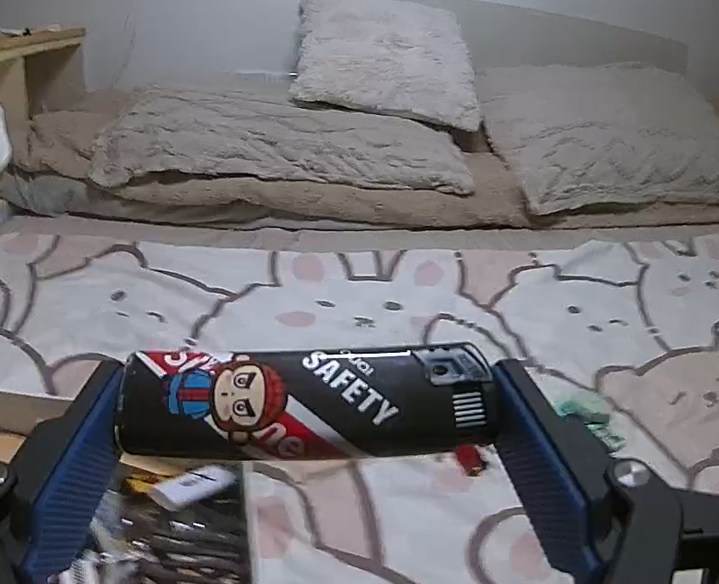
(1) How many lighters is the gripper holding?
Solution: The gripper is holding one lighter.
(2) Estimate the true distance between the point at (x=368, y=529) and the black lighter @ (x=310, y=399). No need to be exact.
Solution: 32 cm or so.
(3) How far into the scene is the point at (x=631, y=268), counting from the camera? No need to be exact.
Solution: I'd say 78 cm.
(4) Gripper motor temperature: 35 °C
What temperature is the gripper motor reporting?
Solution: The gripper motor is reporting 35 °C.
(5) Quick one: how much further out is the point at (x=630, y=140) than the point at (x=368, y=529)? No need to be exact.
Solution: Approximately 58 cm.
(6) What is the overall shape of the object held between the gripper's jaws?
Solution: A long rounded bar
(7) Compute the depth of the black lighter @ (x=310, y=399) in camera coordinates. No need to be exact.
Solution: 10 cm or so.
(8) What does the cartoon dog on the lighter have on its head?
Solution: It's a cartoon monkey, not a dog, and its head is red on top.
